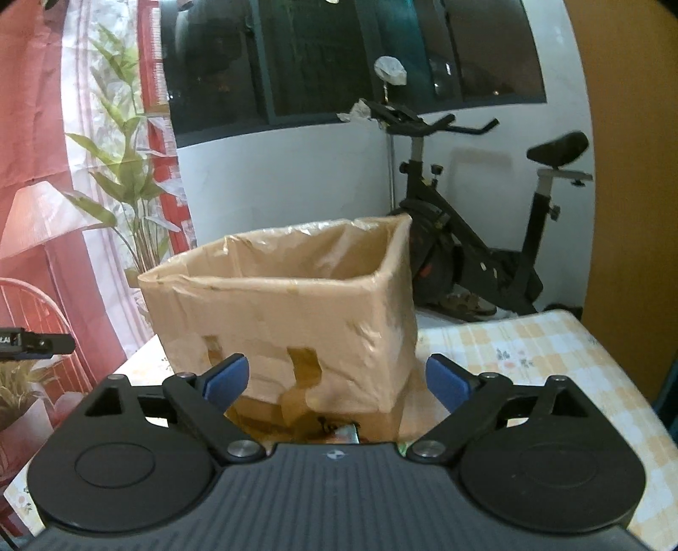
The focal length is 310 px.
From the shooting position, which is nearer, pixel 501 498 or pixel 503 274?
pixel 501 498

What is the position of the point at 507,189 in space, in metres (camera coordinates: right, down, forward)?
(0.758, -0.396, 1.199)

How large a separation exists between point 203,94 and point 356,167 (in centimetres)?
84.8

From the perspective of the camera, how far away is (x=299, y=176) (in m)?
1.380

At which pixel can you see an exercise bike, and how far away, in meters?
(470, 254), 1.184 meters

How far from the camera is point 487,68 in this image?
3.671 feet

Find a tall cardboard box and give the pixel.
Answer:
[288, 314]

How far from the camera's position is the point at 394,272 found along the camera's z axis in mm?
251

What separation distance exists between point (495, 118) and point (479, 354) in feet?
3.829

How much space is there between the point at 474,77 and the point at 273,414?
1633mm

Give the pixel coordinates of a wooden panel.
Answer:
(627, 170)

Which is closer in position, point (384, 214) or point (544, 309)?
point (544, 309)

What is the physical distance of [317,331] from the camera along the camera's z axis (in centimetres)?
25.5

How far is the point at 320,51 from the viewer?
1441 millimetres

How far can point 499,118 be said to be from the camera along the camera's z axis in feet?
3.630

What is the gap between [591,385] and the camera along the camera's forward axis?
307 millimetres

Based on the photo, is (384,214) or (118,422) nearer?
(118,422)

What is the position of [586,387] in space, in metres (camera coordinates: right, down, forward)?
(0.341, 0.146, 0.309)

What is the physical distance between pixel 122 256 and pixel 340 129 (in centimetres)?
121.5

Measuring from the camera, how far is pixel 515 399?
0.242ft
